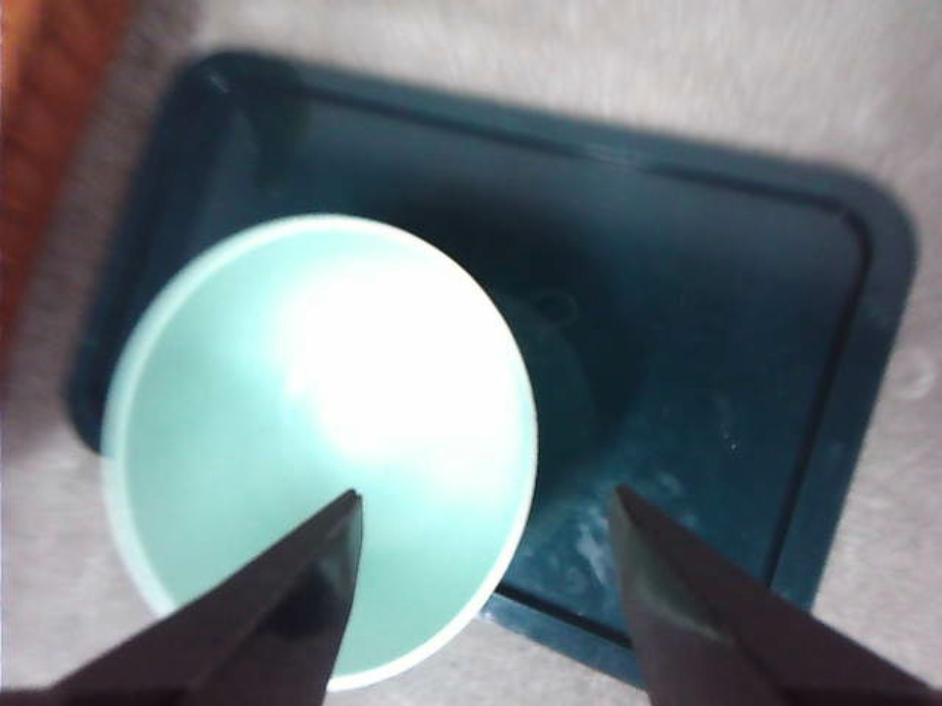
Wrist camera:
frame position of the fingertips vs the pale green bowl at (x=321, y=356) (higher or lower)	lower
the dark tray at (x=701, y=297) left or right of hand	right
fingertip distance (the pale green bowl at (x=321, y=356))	11.8 cm
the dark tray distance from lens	20.3 cm
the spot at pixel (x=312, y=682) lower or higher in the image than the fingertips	lower
